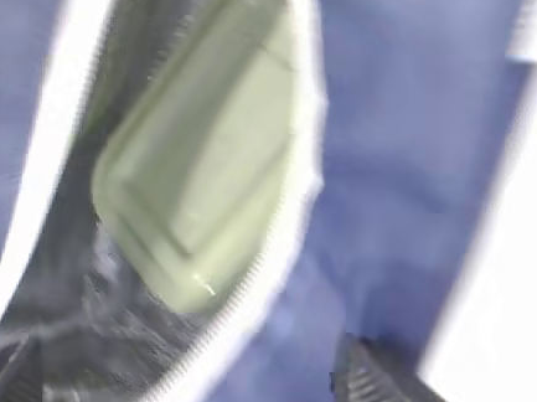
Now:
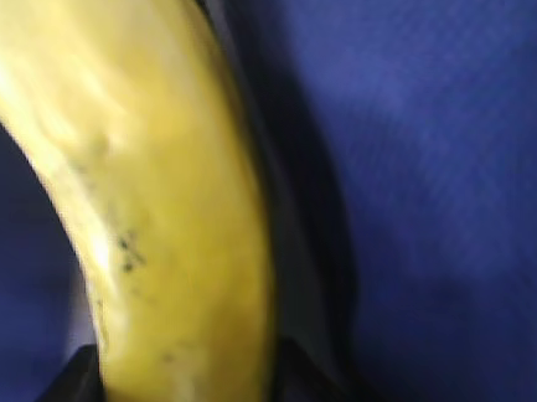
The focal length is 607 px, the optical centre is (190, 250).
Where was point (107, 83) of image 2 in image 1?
out of view
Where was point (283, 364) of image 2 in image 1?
on the gripper
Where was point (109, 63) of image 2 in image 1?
out of view
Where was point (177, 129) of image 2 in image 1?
out of view
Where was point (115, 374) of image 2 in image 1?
moved
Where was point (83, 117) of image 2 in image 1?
out of view
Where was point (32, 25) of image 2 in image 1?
out of view
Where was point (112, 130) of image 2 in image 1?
out of view
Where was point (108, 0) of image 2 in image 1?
out of view
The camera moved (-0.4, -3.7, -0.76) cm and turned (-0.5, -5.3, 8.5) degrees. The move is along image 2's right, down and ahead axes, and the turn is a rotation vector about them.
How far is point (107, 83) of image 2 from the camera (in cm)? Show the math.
Same point in image 1: out of view, so can't triangulate
Depth by eye ≈ 7.7 cm
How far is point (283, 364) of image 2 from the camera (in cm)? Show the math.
Same point in image 1: it moves with the camera, so can't triangulate
Depth by eye ≈ 10.3 cm
